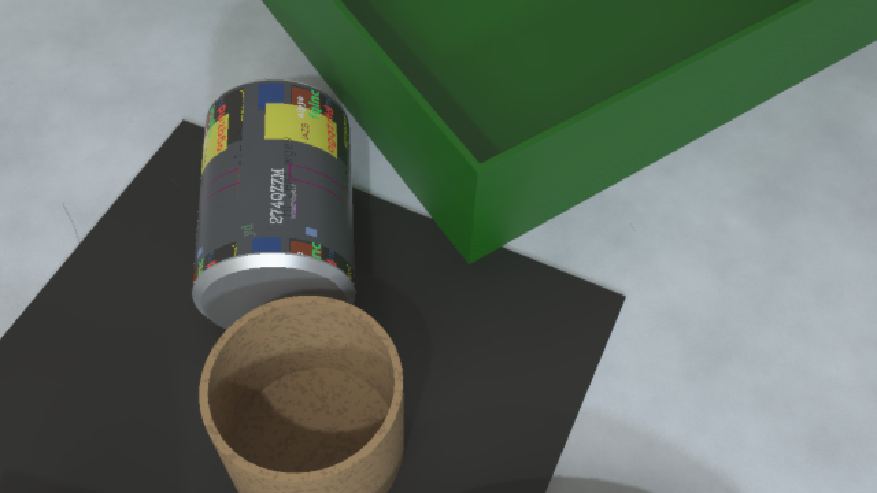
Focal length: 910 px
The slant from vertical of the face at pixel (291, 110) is 73 deg.
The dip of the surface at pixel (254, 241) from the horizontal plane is 6 deg.
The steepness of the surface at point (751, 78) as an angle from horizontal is 90 deg.
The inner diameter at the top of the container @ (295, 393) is 7.4 cm.
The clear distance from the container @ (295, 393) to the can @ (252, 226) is 1.3 cm.
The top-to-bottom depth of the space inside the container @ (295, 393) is 6.4 cm.
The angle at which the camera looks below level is 57 deg.
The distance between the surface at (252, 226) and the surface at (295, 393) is 8.6 cm.
